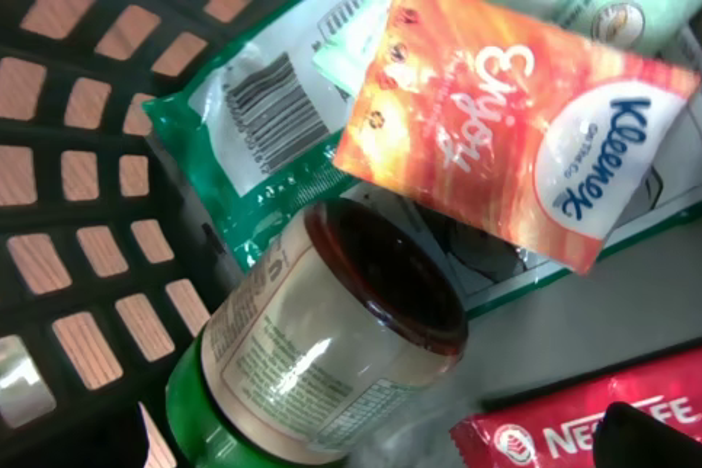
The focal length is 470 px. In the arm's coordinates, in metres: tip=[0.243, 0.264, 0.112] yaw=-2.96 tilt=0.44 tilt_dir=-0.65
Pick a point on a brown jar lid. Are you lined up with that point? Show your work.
Brown jar lid: pixel (384, 269)
Going straight down, the gripper lands at: (399, 374)
Error right in the picture ≈ -0.008 m
Error up in the picture ≈ 0.026 m
Picture right, in the arm's axes = (cos(yaw), sin(yaw)) = (cos(-2.96), sin(-2.96)) = (-0.984, -0.181)
Picture up, in the arm's axes = (-sin(yaw), cos(yaw)) = (0.181, -0.984)
Move = error right × picture right + error up × picture up = -0.008 × (-0.984, -0.181) + 0.026 × (0.181, -0.984) = (0.013, -0.024) m
Goal = tip + move = (0.243, 0.264) + (0.013, -0.024) = (0.256, 0.240) m
Length of the move = √(0.013² + (-0.024)²) = 0.027 m
Lined up (within 0.02 m)? 0.027 ≥ 0.02, so no
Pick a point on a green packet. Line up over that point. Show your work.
Green packet: pixel (249, 125)
Going straight down, the gripper lands at: (399, 374)
Error right in the picture ≈ -0.072 m
Error up in the picture ≈ 0.074 m
Picture right, in the arm's axes = (cos(yaw), sin(yaw)) = (cos(-2.96), sin(-2.96)) = (-0.984, -0.181)
Picture up, in the arm's axes = (-sin(yaw), cos(yaw)) = (0.181, -0.984)
Move = error right × picture right + error up × picture up = -0.072 × (-0.984, -0.181) + 0.074 × (0.181, -0.984) = (0.084, -0.060) m
Goal = tip + move = (0.243, 0.264) + (0.084, -0.060) = (0.327, 0.204) m
Length of the move = √(0.084² + (-0.060)²) = 0.103 m
Lined up to begin with (within 0.02 m)? 0.103 ≥ 0.02, so no
